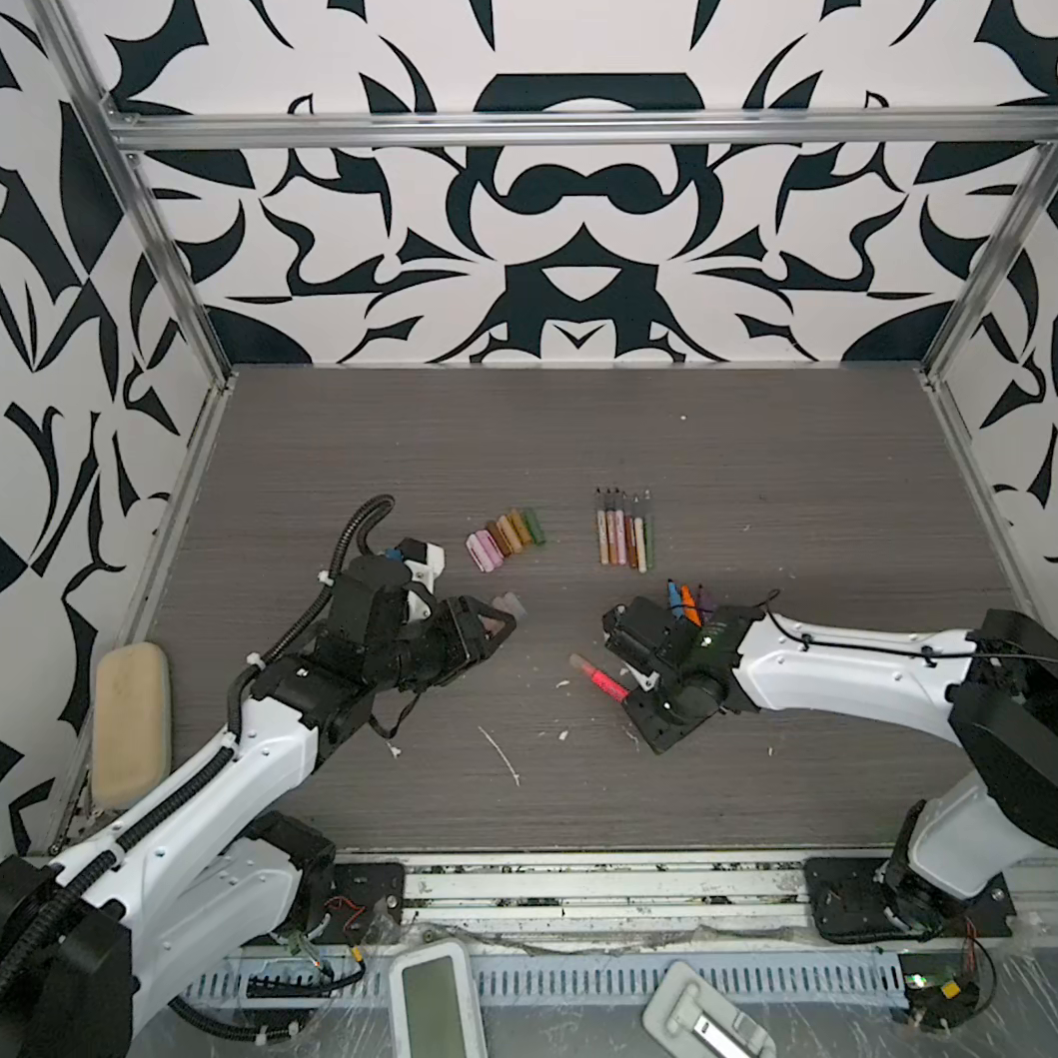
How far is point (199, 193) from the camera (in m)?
1.028
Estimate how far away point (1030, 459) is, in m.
1.025
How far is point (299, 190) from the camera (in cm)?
103.1
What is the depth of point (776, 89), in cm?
93.1
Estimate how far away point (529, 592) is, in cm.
97.2
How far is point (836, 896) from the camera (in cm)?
74.8
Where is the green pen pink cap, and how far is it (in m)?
(650, 533), 1.024 m
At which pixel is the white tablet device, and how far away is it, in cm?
(434, 1001), 66.8 cm
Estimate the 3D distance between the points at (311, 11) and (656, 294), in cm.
59.9
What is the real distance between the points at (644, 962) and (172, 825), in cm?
48.7
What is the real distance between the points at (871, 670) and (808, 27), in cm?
73.1
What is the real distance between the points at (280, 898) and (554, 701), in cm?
36.0
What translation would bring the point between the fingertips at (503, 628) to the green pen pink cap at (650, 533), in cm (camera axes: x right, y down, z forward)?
18.8, -7.9, 20.2
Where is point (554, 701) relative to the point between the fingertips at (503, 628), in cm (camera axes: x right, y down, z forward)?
5.7, 10.2, 6.8
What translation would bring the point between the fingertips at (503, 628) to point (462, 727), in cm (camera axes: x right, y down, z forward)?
-5.0, 12.6, 4.9
